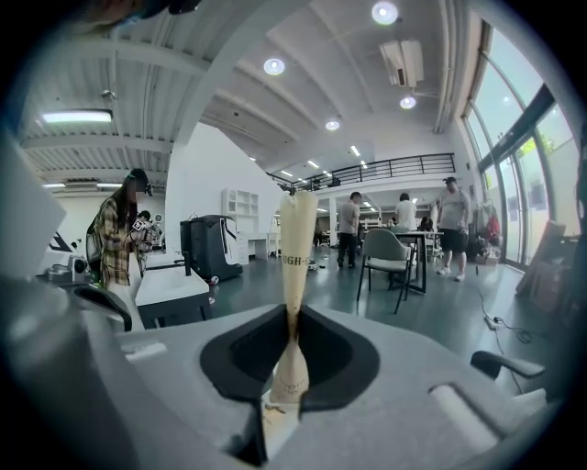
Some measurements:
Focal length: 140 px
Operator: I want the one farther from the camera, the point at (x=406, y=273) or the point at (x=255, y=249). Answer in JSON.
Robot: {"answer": "point at (x=255, y=249)"}
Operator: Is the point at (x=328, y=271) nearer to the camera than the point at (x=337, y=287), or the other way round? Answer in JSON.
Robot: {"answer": "point at (x=337, y=287)"}
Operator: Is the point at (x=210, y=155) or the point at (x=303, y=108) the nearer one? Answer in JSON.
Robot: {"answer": "point at (x=210, y=155)"}
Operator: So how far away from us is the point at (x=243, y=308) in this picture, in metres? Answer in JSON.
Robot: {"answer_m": 1.28}
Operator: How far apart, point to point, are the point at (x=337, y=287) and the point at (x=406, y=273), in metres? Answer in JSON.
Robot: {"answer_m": 0.97}
